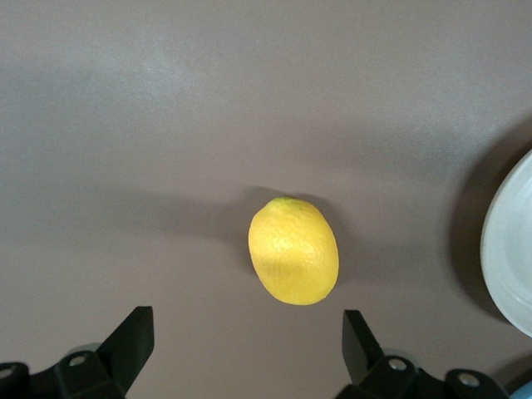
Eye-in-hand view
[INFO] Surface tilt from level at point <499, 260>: 22 deg
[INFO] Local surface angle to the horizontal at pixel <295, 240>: 22 deg
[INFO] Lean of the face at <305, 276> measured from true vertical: 80 deg
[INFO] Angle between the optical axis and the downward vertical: 15 deg
